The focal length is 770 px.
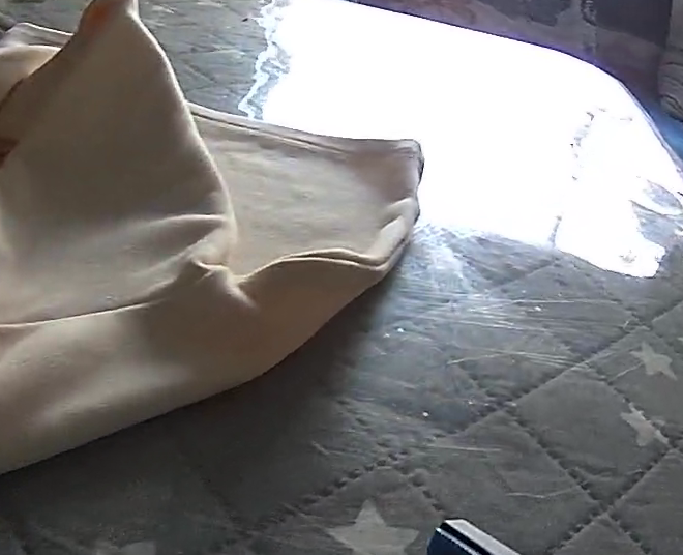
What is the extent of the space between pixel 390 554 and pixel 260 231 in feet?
0.487

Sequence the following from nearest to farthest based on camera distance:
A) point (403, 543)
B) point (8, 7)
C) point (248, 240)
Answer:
point (403, 543)
point (248, 240)
point (8, 7)

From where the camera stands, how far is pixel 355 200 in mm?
345

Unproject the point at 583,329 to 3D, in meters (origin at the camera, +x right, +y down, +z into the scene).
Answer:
(0.104, 0.020, 0.316)

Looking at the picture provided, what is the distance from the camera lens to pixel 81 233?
267 millimetres

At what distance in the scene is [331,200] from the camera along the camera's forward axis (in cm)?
34.0

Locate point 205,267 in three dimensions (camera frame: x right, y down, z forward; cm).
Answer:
(-4.3, -0.3, 24.2)

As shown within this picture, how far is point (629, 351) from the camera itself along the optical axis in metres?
0.312

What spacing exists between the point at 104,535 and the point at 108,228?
0.416ft

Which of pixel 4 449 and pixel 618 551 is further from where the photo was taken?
pixel 618 551

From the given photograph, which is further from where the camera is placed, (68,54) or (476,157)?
(476,157)

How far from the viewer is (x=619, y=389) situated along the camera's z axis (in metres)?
0.288

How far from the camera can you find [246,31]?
55.1 centimetres

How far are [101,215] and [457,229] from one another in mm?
168

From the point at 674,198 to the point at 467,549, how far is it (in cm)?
42.9

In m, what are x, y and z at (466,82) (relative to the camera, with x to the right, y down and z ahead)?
(0.097, -0.146, 0.561)

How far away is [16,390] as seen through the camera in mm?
188

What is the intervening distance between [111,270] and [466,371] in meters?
0.130

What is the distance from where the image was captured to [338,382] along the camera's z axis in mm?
251

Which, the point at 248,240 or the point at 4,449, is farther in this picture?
the point at 248,240

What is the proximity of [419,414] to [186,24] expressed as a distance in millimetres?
396

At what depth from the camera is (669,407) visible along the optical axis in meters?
0.287

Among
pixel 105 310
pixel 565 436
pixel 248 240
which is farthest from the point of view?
pixel 248 240
